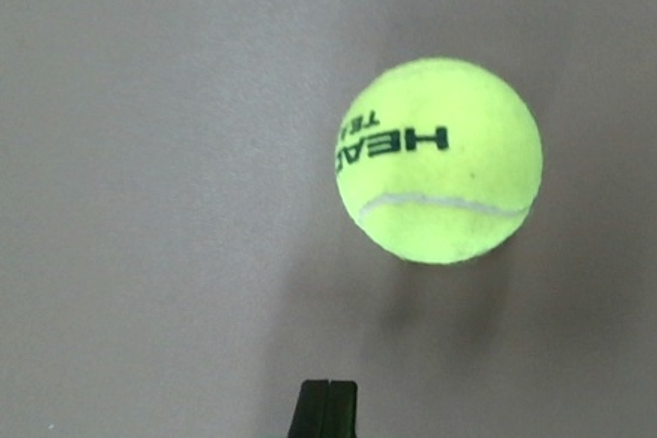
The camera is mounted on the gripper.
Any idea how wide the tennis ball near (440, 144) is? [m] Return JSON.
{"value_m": 0.06}

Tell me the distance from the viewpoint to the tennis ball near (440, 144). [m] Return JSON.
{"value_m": 0.16}

